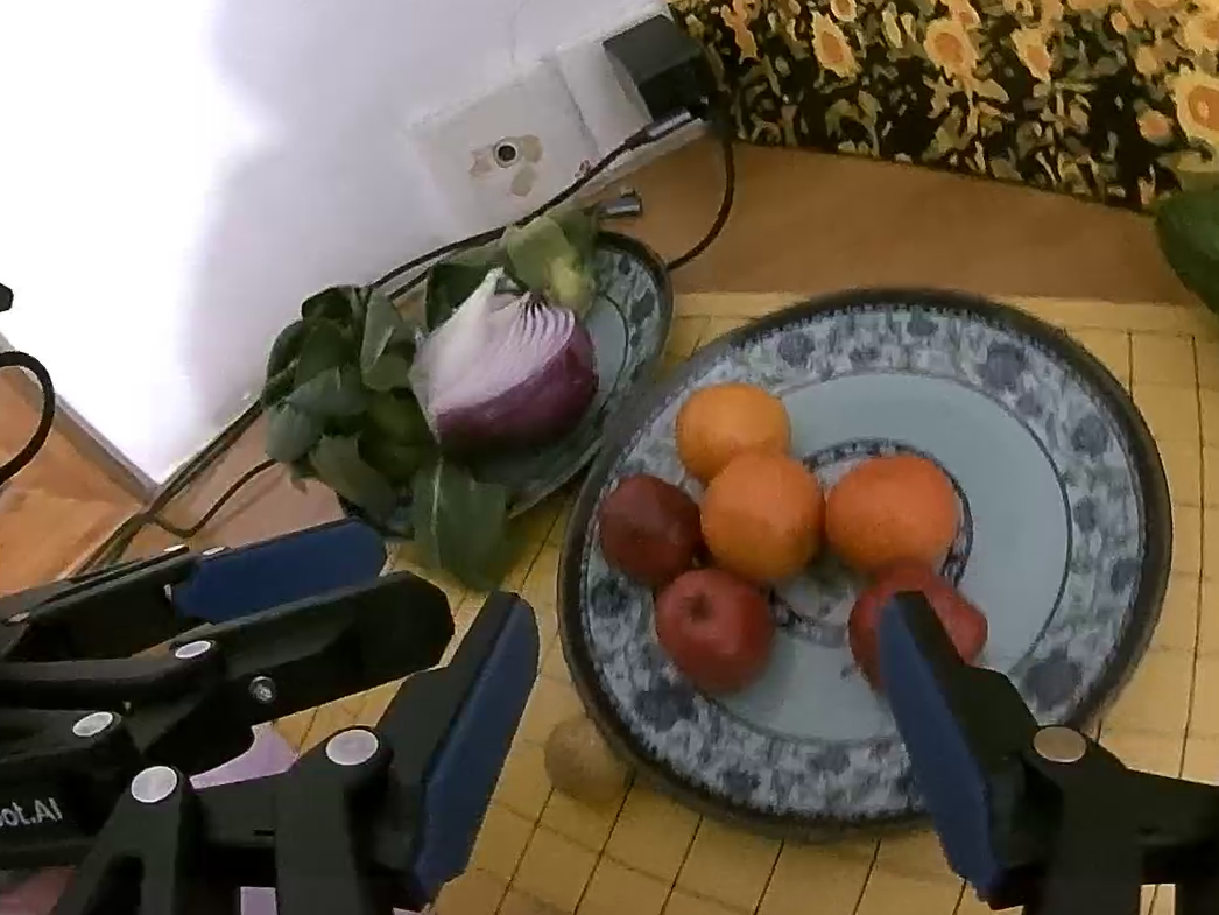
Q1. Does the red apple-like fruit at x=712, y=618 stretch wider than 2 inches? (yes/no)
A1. No

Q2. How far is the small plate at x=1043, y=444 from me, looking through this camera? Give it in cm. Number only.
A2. 19.5

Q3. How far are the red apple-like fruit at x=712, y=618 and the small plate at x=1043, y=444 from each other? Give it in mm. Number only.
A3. 108

